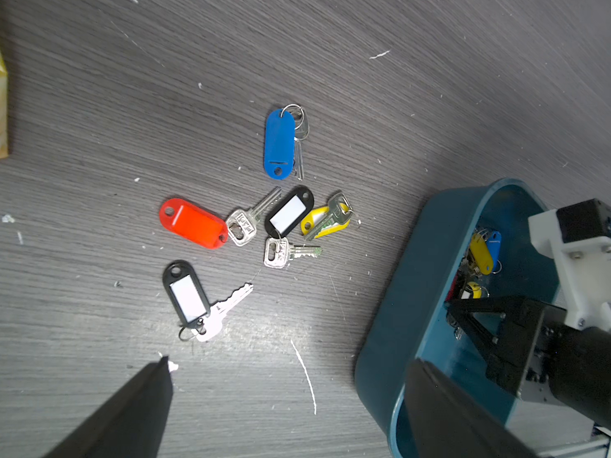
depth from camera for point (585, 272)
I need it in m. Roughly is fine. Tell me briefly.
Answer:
0.22 metres or so.
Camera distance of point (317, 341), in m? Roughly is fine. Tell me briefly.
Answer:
0.26 metres.
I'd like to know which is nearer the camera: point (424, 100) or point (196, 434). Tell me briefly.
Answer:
That's point (196, 434).
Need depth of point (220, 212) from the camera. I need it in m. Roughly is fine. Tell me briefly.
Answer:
I'd estimate 0.20 metres.
